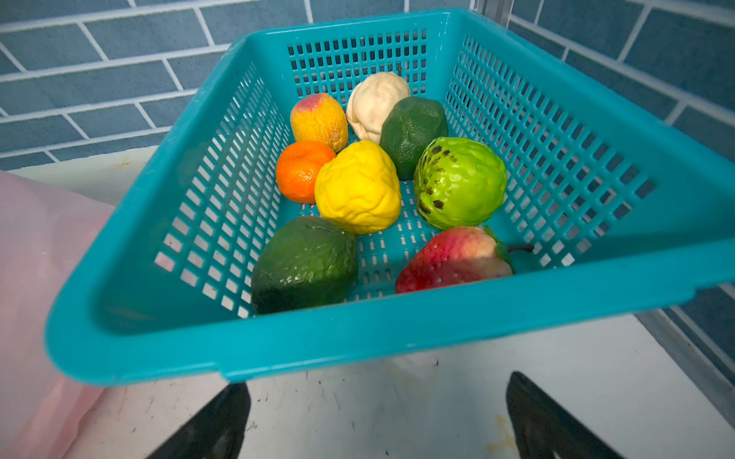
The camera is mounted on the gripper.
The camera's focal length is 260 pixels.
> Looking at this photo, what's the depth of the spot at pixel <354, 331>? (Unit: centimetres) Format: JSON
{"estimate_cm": 8}
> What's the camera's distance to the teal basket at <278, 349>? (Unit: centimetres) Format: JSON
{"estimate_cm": 8}
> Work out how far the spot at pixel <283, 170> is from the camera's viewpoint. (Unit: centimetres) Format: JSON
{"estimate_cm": 23}
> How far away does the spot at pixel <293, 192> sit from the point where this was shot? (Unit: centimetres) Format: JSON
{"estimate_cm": 22}
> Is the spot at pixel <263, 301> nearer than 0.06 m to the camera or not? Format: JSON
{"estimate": false}
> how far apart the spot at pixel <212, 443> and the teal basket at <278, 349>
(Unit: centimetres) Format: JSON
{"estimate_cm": 3}
